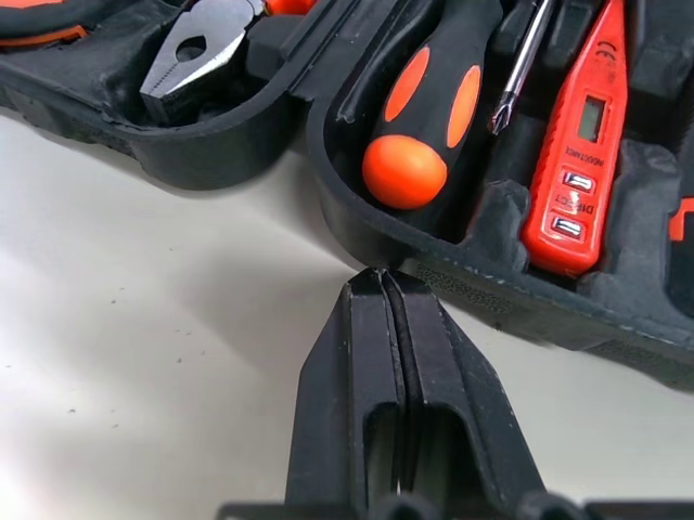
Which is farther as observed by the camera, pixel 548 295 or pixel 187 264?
pixel 187 264

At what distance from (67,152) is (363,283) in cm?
10.4

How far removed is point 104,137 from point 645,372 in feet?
0.491

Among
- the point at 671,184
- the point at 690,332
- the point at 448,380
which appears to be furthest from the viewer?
the point at 671,184

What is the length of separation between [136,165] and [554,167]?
115 mm

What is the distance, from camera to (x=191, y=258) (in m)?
0.112

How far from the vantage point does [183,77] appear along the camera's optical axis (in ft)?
0.348

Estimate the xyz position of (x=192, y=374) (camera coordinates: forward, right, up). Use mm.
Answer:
(100, -36, -26)

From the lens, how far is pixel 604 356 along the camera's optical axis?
0.108m

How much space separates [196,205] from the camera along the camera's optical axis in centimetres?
11.9

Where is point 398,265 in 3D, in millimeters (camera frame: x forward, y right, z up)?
(97, 12, -1)

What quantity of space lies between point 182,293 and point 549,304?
0.085m

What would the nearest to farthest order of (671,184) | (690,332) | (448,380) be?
(448,380), (690,332), (671,184)

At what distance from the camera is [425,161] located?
100 mm

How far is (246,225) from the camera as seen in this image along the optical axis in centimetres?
11.7

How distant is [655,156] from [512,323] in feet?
0.193

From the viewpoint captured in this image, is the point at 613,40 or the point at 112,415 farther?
the point at 613,40

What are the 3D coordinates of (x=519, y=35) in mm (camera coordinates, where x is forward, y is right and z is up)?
(122, 50, 66)

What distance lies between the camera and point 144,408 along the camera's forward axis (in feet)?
0.318

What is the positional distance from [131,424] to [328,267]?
5.8 centimetres

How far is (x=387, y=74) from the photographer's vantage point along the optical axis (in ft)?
0.389

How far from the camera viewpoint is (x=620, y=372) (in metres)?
0.106

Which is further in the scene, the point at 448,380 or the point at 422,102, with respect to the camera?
the point at 422,102
